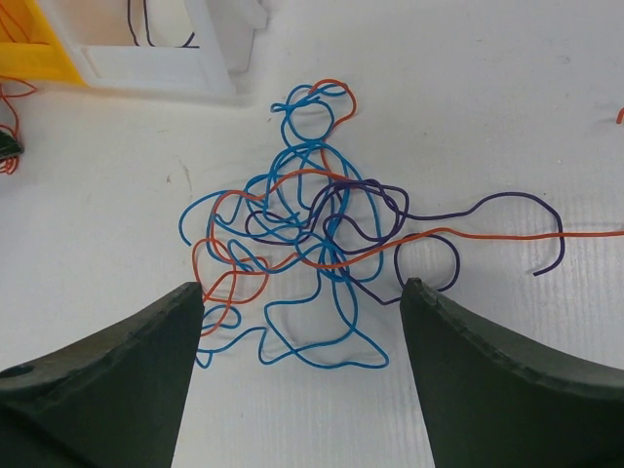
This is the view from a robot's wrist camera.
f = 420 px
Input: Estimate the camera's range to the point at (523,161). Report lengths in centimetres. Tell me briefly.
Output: I'd say 21.9 centimetres.
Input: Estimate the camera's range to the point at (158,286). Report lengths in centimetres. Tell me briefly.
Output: I'd say 29.9 centimetres.
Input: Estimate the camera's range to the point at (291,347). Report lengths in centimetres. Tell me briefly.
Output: I'd say 25.9 centimetres.
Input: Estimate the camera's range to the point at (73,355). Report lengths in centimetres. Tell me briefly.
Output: I'd say 8.3 centimetres.
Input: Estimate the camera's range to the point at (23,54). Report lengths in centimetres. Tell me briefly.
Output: I'd say 29.8 centimetres.
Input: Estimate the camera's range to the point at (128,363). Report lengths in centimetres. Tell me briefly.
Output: I'd say 8.6 centimetres.
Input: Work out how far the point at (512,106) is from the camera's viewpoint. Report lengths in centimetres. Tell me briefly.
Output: Maybe 22.3 centimetres.
